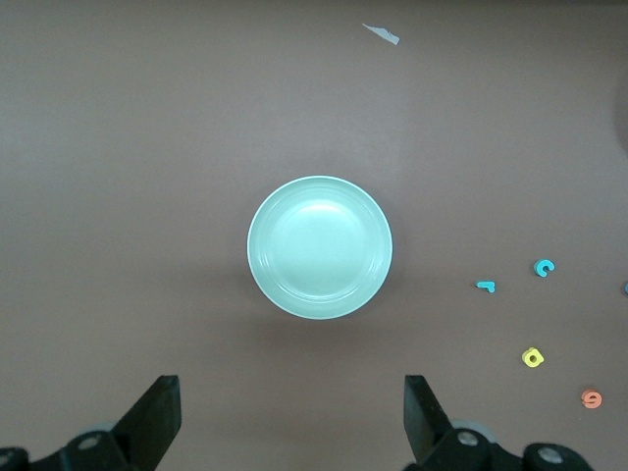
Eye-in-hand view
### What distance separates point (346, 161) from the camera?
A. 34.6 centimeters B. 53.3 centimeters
B

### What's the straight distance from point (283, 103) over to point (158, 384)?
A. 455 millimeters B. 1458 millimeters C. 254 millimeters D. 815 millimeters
A

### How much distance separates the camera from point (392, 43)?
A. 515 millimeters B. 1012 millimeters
A

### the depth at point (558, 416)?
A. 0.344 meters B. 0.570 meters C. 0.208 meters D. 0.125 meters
B

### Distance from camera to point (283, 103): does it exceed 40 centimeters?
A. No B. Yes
B

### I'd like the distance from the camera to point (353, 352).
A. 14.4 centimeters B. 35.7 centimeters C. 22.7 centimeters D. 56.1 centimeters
D

